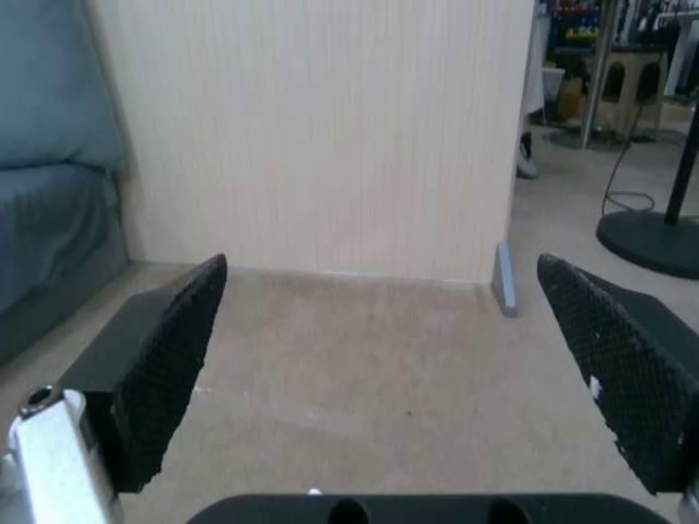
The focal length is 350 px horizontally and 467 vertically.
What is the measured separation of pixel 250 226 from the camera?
1141 mm

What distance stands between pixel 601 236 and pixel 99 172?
66.98 inches

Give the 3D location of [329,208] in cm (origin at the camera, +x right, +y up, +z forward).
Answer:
(-6.2, 12.0, 107.1)

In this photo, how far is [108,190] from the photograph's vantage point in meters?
1.08

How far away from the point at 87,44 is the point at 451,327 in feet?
3.74

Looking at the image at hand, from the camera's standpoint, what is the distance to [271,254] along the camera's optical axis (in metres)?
1.17

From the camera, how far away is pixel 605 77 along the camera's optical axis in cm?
269.4

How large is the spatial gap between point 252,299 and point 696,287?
1.35m

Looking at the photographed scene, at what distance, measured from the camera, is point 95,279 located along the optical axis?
42.82 inches

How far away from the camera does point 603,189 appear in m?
1.81

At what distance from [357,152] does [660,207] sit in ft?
5.05

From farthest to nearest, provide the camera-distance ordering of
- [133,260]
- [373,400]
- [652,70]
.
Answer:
[652,70], [133,260], [373,400]

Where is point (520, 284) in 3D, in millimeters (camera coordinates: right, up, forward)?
(535, -55, 1101)

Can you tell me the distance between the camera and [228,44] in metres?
0.93

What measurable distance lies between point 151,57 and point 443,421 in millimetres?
1038

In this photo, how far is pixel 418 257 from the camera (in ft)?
3.56

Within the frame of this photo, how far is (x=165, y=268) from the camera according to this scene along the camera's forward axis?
1226 mm

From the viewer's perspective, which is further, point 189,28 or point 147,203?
point 147,203

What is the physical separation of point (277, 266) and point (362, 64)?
0.56 meters

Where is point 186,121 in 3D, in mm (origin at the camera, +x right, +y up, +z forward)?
(-484, 310, 1039)

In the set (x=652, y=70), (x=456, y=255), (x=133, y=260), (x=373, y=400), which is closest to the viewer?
(x=373, y=400)

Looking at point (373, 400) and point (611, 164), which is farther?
point (611, 164)

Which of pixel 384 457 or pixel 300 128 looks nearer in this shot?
pixel 384 457
